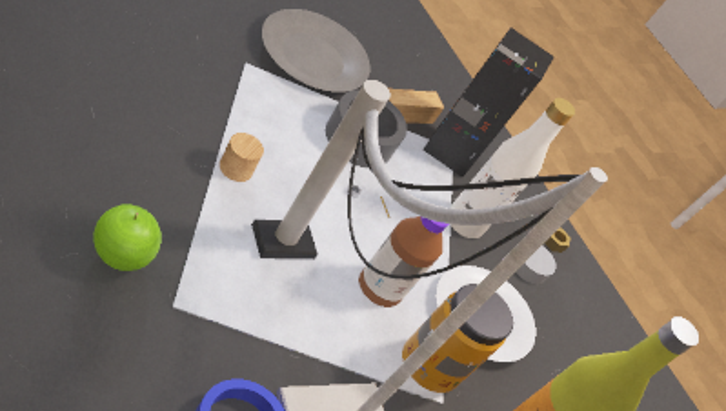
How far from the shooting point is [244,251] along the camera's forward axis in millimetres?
1049

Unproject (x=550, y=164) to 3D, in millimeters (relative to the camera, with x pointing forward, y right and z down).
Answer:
(2635, 540, -115)

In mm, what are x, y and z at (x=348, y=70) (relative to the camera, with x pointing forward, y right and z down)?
(1356, -24, -205)

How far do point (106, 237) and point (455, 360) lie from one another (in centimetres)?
40.9

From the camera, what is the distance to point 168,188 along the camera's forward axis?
106.3cm

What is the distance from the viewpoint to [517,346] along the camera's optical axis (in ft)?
3.72

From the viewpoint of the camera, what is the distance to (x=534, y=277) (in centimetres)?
123.6

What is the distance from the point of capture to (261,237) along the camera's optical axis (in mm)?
1056

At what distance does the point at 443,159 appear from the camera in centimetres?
131.7

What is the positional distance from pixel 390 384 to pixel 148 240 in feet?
0.99

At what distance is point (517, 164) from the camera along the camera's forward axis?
45.14 inches

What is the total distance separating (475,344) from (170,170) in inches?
16.93

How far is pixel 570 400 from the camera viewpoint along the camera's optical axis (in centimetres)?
88.6
